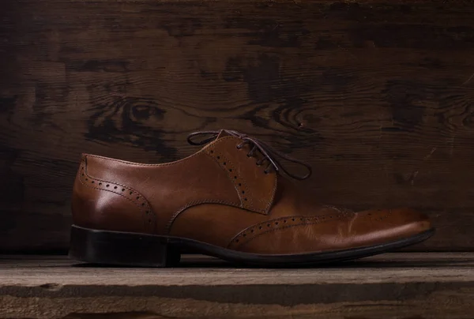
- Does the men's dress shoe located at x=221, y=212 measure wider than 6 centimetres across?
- yes
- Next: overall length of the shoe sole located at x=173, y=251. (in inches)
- About 11.6 inches, I think.
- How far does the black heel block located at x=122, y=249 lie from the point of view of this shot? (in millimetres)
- The camera is 844 millimetres from the black heel block located at x=122, y=249.
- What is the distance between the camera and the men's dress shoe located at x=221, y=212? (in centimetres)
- I'd say 84.6 centimetres.
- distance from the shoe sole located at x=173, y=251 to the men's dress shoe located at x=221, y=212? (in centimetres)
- About 5.5 centimetres apart.
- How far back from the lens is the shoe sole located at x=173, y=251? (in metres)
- Close to 0.859 metres.
